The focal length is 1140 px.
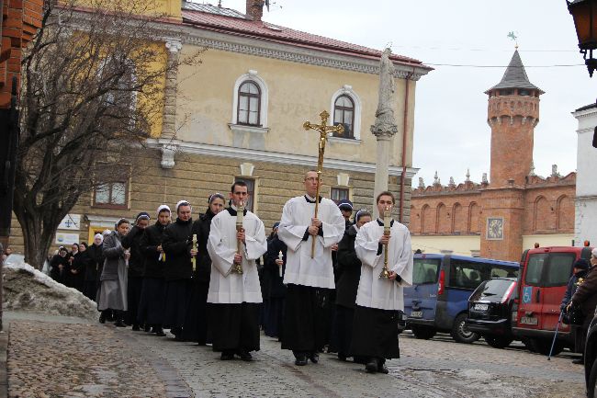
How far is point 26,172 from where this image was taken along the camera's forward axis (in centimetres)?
2302

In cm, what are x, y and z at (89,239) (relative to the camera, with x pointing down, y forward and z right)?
(132, 3716, -684)

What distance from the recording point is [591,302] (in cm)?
1526

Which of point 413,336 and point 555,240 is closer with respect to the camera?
point 413,336

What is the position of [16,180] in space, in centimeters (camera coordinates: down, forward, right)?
(-36, 2241, -555)

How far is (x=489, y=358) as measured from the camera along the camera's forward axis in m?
15.9

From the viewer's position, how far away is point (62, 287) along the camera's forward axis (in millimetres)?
20609

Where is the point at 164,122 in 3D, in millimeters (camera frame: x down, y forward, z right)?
(-2536, 37781, -4445)

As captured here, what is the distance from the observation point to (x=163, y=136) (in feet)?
125

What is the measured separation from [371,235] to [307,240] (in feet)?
2.42

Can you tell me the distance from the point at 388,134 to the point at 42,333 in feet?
59.4

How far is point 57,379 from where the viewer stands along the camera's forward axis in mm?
9672

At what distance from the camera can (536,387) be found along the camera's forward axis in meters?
11.6

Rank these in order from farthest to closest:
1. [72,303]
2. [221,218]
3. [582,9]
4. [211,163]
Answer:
[211,163], [72,303], [221,218], [582,9]

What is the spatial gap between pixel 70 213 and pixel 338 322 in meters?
24.7

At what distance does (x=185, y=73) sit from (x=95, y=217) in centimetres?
576

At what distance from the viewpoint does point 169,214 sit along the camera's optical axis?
1720cm

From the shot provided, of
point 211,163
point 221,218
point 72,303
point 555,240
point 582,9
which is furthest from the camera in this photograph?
point 555,240

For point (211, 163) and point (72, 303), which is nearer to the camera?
point (72, 303)

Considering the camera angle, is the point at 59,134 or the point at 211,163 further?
the point at 211,163

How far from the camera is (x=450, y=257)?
23641mm

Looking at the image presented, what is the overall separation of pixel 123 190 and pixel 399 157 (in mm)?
10723

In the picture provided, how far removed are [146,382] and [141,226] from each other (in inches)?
343
